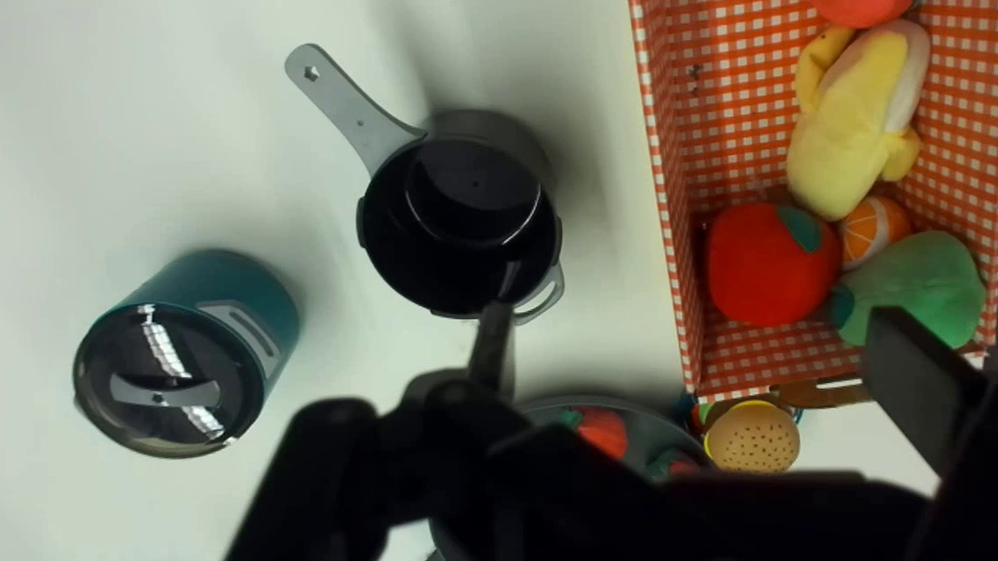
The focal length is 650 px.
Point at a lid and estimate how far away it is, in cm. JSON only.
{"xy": [166, 369], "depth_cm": 40.4}
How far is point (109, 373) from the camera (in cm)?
40.4
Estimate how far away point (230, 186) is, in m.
0.449
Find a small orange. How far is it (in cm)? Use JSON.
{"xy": [875, 225], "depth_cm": 40.5}
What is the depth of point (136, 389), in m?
0.401
